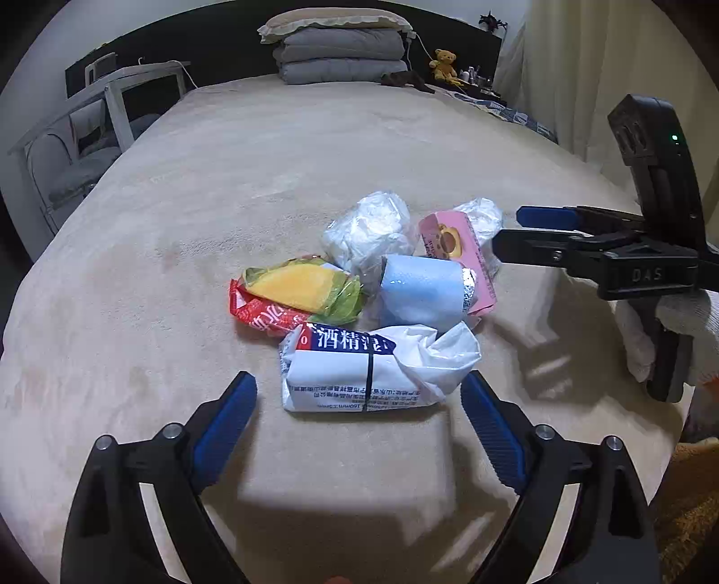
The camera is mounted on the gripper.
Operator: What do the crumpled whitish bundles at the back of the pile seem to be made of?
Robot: They seem to be made of thin, translucent plastic.
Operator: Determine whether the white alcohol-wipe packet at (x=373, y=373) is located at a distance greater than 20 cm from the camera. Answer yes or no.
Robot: no
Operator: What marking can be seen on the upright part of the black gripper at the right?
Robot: It has the letters "DAS" printed on it in a light colour.
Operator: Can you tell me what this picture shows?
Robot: A small pile of packets and crumpled plastic sits on a beige bed, with a black gripper's blue-padded jaws in front and another black gripper held by a gloved hand at the right.
